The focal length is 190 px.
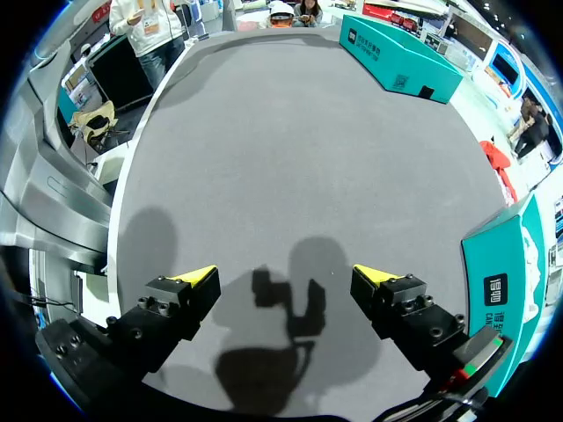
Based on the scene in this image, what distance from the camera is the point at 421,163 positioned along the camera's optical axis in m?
0.282

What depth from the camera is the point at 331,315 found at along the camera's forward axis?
0.637ft

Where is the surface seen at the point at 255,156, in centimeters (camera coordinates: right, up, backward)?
(-4.7, 7.0, -28.3)

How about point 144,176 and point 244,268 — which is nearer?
point 244,268

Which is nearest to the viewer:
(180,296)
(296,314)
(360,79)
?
(180,296)

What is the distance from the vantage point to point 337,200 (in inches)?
9.97

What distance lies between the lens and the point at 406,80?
1.089 feet

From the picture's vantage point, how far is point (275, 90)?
0.354 meters

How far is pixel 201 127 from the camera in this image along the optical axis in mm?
315

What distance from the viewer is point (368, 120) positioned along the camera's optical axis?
32.0 cm

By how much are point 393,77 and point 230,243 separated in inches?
20.11

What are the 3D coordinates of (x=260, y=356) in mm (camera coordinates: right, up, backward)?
(-31, -193, -172)

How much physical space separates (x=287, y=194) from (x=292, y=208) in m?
0.022

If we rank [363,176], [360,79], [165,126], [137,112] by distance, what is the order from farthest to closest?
[137,112] > [360,79] > [165,126] > [363,176]

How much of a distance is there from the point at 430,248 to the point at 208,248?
1.084 ft

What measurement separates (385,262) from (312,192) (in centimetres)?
14.3

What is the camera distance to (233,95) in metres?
0.351

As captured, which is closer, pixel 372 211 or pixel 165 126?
pixel 372 211

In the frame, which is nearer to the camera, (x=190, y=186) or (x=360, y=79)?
(x=190, y=186)

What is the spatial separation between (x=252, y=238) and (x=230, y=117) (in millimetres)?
235

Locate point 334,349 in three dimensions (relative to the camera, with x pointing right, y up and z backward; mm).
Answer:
(61, -186, -174)

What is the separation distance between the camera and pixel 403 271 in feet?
0.692

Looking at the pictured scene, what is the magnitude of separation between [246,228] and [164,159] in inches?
8.37
